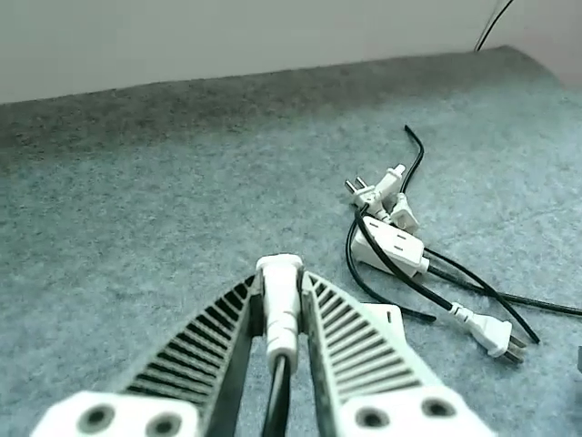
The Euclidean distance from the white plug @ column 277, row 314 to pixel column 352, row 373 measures 1.4 in.
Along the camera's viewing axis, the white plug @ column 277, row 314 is 4.6 in out.
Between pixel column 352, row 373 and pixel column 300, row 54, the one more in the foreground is pixel column 352, row 373.
